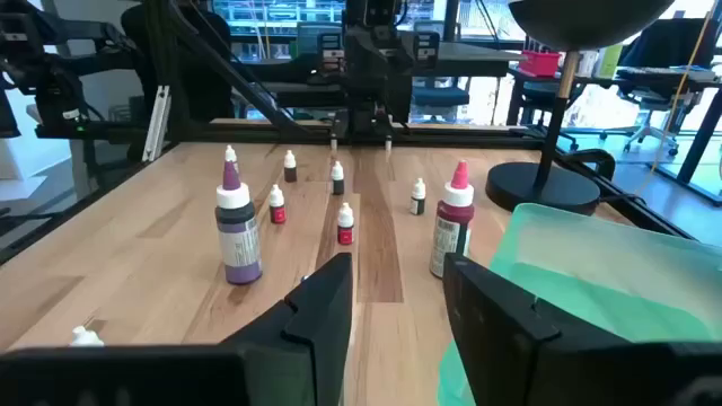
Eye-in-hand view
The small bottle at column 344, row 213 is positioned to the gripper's left.
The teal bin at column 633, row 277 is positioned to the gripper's right.
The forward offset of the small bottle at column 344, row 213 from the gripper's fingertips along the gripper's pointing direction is 28.1 centimetres.
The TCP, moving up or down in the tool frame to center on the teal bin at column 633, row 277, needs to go 13.3 centimetres down.
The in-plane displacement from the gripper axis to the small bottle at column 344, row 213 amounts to 3.6 centimetres left and 9.7 centimetres down.
